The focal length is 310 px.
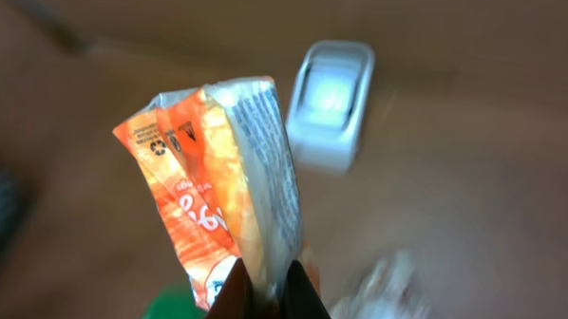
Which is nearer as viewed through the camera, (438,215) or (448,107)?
(438,215)

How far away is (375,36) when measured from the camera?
0.392 metres

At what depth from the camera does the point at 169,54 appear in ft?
1.918

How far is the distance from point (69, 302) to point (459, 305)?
1.653ft

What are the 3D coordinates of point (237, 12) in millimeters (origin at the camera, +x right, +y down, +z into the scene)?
(-64, -205, 430)

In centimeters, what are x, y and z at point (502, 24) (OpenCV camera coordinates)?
(22.8, -14.1, 32.4)

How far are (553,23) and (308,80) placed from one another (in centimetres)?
25.1

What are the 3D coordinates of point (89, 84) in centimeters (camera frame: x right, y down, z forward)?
(-39.6, -15.2, 61.7)

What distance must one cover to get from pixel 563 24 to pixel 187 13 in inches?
18.01

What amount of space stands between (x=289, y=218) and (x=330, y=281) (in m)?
0.301

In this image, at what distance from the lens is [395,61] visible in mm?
421

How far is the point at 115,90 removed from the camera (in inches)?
23.28

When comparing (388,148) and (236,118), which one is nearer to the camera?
(236,118)

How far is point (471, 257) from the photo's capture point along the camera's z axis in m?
0.341

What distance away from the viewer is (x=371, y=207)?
1.273 ft

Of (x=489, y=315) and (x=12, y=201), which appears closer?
(x=489, y=315)

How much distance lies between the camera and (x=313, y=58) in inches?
15.62

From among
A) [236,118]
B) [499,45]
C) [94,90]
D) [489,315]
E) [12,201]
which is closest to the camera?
[236,118]

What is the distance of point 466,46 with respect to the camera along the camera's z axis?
1.196 ft

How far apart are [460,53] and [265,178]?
15.28 inches

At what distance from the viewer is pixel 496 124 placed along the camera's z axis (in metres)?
0.396

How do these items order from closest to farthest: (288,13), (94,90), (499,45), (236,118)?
1. (236,118)
2. (499,45)
3. (288,13)
4. (94,90)

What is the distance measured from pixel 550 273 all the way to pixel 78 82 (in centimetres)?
81.8
